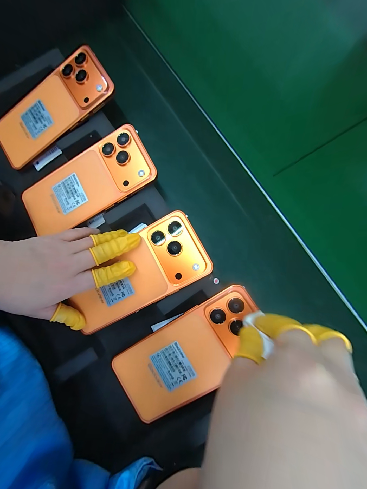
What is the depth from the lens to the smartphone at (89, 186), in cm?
22.9
